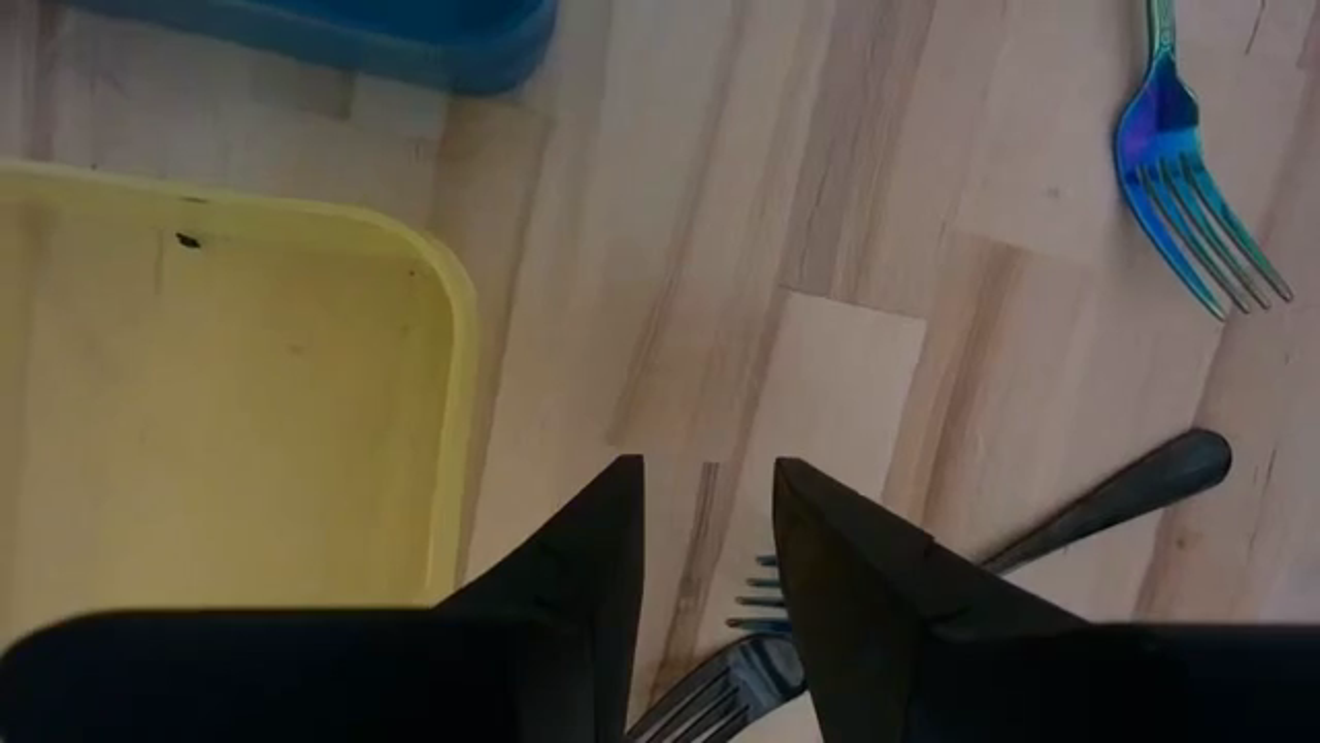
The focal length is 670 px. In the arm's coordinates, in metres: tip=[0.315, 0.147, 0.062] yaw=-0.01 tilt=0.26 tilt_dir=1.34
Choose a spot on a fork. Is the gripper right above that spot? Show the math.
Fork: pixel (1170, 192)
Where the gripper would land: (687, 423)
Offset right in the picture ≈ 0.137 m
Offset up in the picture ≈ 0.063 m
Picture right, in the arm's axes = (cos(yaw), sin(yaw)) = (cos(-0.01), sin(-0.01)) = (1.000, -0.010)
Picture up, in the arm's axes = (-sin(yaw), cos(yaw)) = (0.010, 1.000)
Move = offset right * picture right + offset up * picture up = 0.137 * (1.000, -0.010) + 0.063 * (0.010, 1.000) = (0.138, 0.062) m
New position = tip + move = (0.315, 0.147) + (0.138, 0.062) = (0.453, 0.209) m
Distance to move = sqrt(0.138^2 + 0.062^2) = 0.151 m
Lined up (within 0.02 m)? 0.151 >= 0.02, so no
